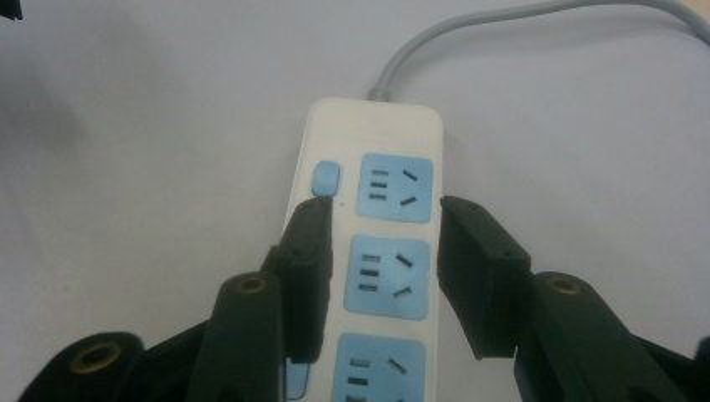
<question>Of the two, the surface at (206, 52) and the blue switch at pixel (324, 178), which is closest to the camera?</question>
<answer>The blue switch at pixel (324, 178)</answer>
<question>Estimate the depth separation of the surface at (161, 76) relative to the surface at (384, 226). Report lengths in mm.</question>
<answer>72 mm</answer>
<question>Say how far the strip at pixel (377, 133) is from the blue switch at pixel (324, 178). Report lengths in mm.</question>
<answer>37 mm</answer>
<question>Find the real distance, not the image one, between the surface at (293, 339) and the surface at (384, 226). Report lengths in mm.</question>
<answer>90 mm</answer>
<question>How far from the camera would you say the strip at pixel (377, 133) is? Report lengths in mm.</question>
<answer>181 mm</answer>
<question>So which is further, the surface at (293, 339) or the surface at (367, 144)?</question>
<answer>The surface at (367, 144)</answer>
